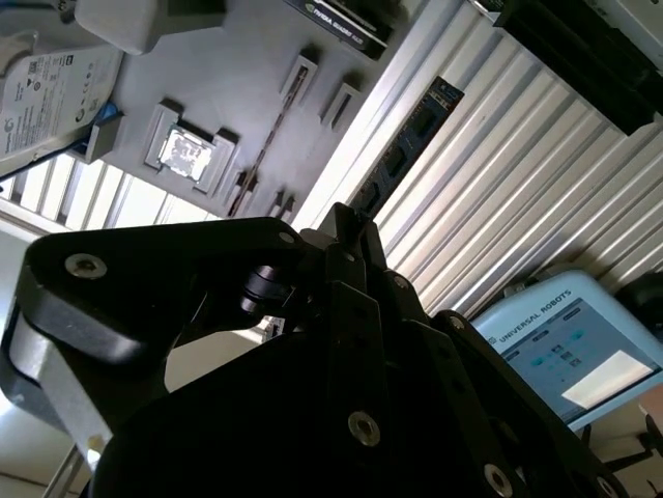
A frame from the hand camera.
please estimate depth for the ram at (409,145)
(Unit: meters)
0.141 meters
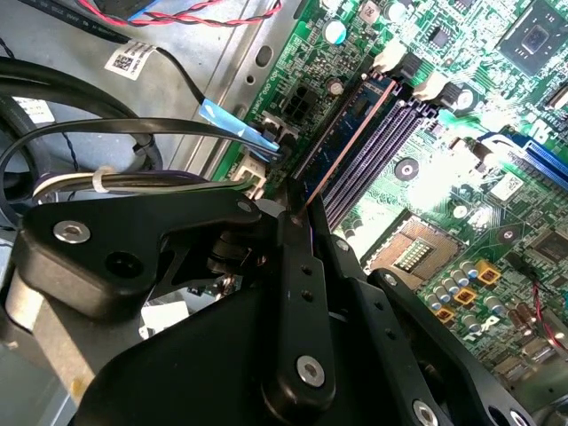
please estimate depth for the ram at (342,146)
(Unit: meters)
0.138 meters
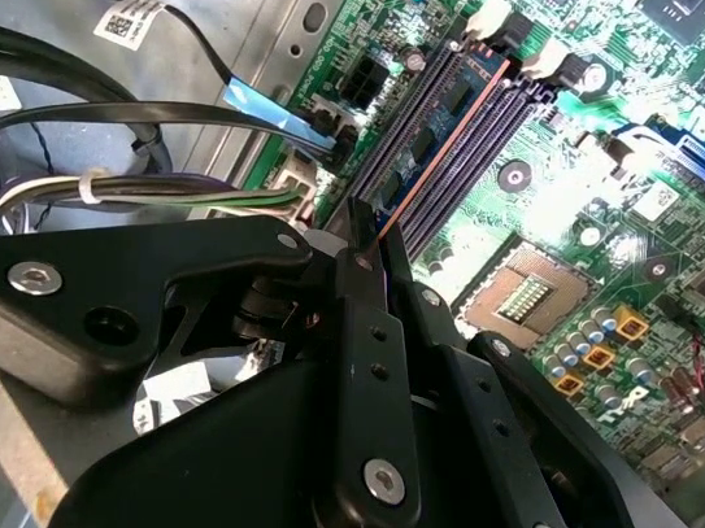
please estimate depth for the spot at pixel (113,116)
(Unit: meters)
0.128 meters
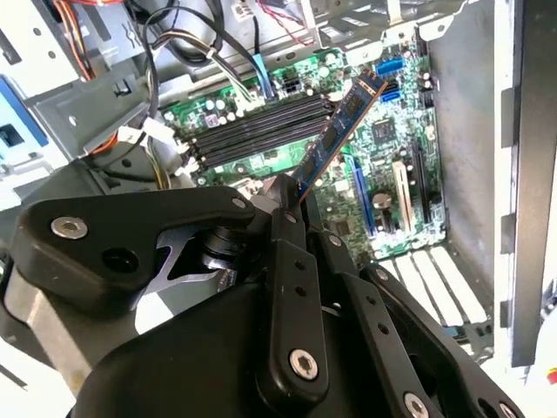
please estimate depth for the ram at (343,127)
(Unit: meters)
0.136 meters
